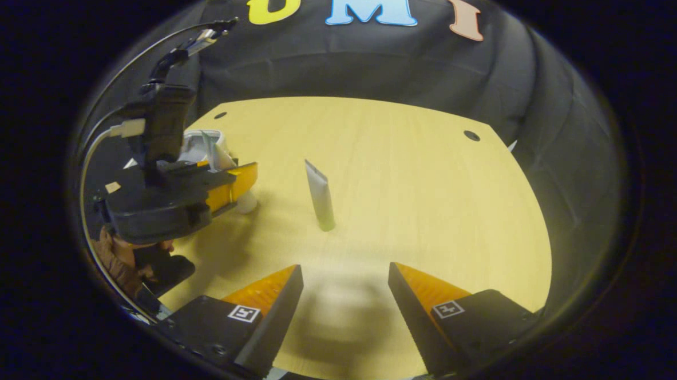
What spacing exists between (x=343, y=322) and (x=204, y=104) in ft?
4.304

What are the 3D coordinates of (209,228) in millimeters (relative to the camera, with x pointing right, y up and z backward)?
(-205, -70, -233)

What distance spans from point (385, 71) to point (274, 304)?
2.453 ft

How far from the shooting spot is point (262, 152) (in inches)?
13.80

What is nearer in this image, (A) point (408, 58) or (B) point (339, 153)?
(B) point (339, 153)

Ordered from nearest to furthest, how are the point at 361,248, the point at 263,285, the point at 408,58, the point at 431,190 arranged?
the point at 263,285 → the point at 361,248 → the point at 431,190 → the point at 408,58

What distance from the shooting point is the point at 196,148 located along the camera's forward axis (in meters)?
0.351

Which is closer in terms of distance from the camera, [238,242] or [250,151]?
[238,242]

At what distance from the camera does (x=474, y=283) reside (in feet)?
0.526

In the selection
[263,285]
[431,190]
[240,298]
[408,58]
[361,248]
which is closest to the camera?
[240,298]

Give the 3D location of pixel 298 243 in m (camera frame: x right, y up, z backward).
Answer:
(-0.052, -0.077, -0.222)

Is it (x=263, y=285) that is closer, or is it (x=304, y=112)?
(x=263, y=285)

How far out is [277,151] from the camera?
35.0 cm

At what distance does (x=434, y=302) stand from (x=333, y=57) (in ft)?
2.566

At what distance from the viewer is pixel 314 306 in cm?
16.6

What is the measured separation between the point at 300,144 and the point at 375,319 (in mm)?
358

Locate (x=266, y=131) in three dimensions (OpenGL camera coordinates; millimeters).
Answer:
(-178, 164, -405)

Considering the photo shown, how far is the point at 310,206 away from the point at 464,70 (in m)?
0.745

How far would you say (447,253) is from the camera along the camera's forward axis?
0.649 feet

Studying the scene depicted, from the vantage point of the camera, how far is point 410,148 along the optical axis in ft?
1.115

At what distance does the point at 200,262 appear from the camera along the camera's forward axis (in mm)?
195

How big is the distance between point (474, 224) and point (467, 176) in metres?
0.119

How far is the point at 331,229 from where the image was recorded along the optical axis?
0.233 m
